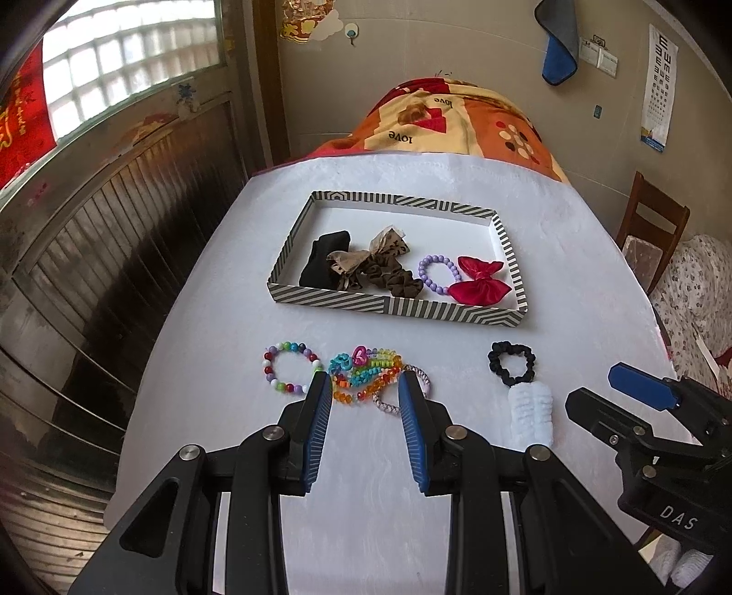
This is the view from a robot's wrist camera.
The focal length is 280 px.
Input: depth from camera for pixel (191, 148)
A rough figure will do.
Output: I'd estimate 44 centimetres.
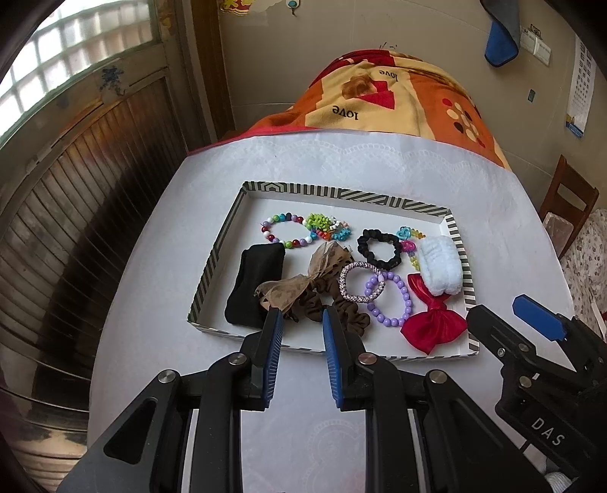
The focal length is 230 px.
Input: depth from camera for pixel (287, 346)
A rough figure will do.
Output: I'd estimate 21 centimetres.
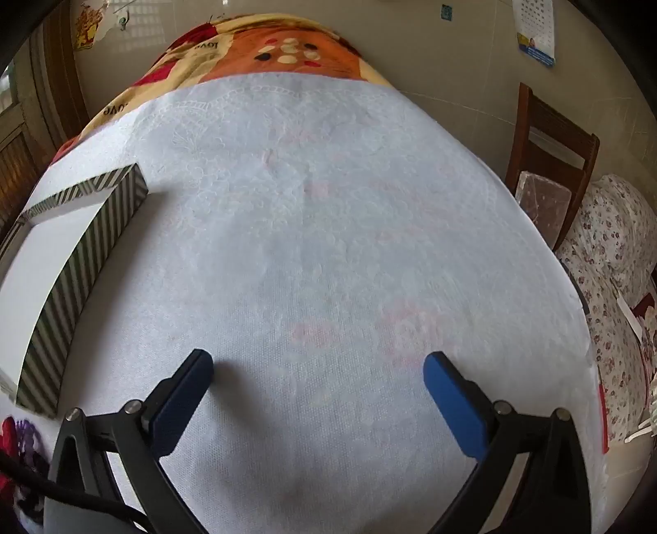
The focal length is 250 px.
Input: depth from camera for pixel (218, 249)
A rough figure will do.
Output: I'd estimate 15 centimetres.
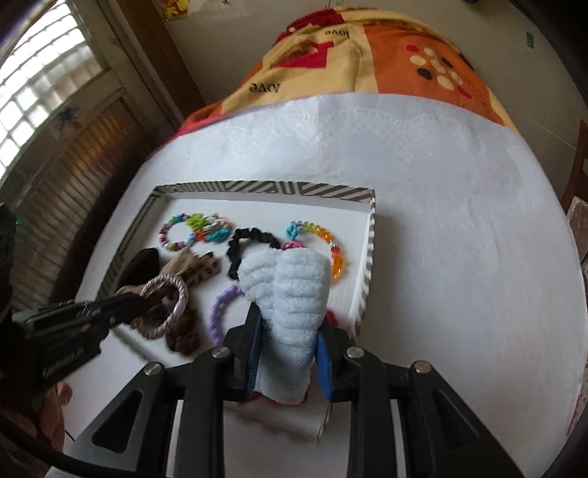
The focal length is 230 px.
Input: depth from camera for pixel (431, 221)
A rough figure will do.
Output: I'd estimate 21 centimetres.
